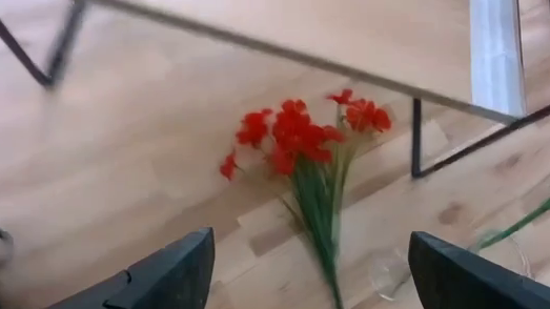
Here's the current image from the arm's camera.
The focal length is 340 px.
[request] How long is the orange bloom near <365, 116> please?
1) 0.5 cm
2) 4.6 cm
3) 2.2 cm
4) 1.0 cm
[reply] 2
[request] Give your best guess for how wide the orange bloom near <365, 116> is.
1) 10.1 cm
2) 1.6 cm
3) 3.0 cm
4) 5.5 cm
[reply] 3
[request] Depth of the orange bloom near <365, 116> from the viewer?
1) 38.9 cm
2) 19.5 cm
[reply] 1
